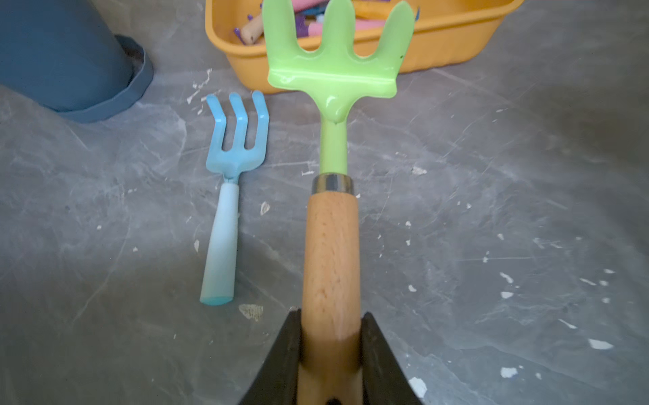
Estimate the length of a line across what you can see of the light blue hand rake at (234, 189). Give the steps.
Physical span ~ 20.1 cm
Endpoints: (231, 299), (238, 94)
Span in the image = sqrt((238 - 231)**2 + (299 - 94)**2) = 205 px
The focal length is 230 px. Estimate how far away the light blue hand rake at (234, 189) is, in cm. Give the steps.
Depth = focal length * physical span / span in the image = 230 * 20.1 / 205 = 22.6 cm
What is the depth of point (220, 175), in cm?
25.0
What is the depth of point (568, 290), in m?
0.195
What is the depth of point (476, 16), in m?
0.233
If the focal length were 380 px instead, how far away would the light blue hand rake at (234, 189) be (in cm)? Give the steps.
Depth = focal length * physical span / span in the image = 380 * 20.1 / 205 = 37.3 cm
